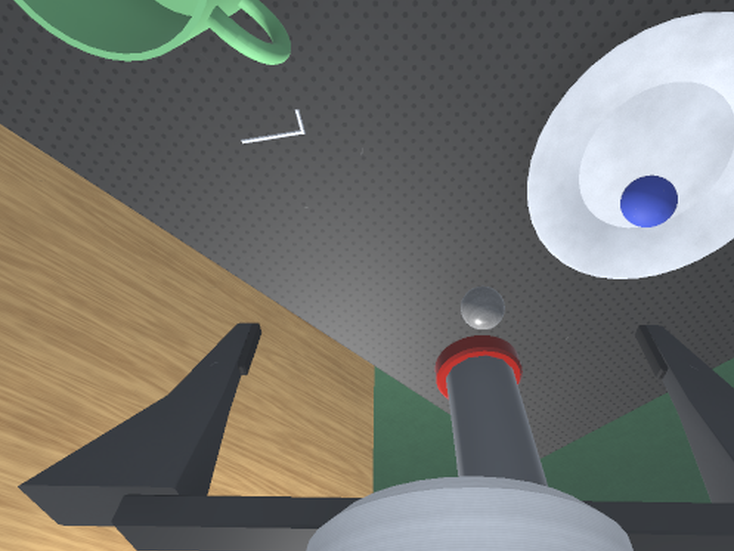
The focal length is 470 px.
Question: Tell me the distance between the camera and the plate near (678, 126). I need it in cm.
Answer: 34.1

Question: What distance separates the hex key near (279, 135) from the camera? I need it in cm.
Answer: 35.8

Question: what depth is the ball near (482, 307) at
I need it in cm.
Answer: 40.6

